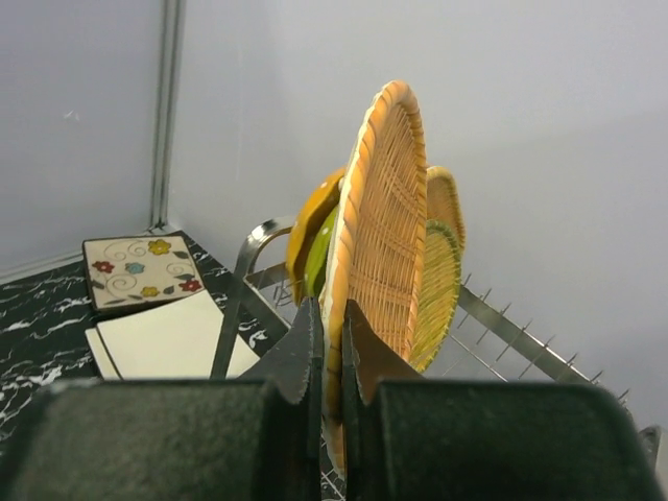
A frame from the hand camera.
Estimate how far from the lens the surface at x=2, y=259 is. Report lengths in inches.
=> 31.8
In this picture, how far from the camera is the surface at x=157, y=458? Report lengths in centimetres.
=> 3.0
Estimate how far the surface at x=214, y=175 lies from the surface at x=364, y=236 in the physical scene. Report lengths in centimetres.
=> 78.0
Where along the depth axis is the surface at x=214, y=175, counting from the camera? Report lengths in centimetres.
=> 88.6
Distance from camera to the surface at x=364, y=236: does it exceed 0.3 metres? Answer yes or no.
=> no
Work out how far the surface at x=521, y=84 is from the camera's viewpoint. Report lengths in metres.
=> 0.485
